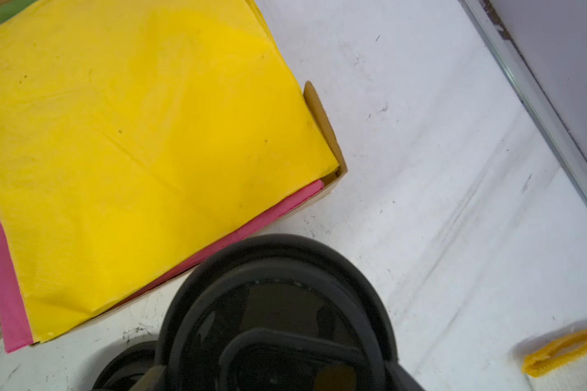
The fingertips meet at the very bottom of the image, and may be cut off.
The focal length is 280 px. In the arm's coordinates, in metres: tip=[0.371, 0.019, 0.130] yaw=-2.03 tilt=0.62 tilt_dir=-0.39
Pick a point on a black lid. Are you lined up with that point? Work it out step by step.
Black lid: pixel (276, 365)
Where the gripper would land if lowered straight down: (274, 380)
Gap right in the picture ≈ 0.000 m
Gap up in the picture ≈ 0.006 m
Picture right, in the arm's axes = (cos(yaw), sin(yaw)) = (cos(-2.03), sin(-2.03)) = (-0.443, -0.896)
Picture up, in the arm's axes = (-sin(yaw), cos(yaw)) = (0.896, -0.443)
Move = gap right × picture right + gap up × picture up = 0.000 × (-0.443, -0.896) + 0.006 × (0.896, -0.443) = (0.005, -0.003) m
New position = tip + move = (0.371, 0.019) + (0.005, -0.003) = (0.376, 0.016) m
Distance to move = √(0.005² + (-0.003)²) = 0.006 m
Lined up (within 0.02 m)? 0.006 < 0.02, so yes
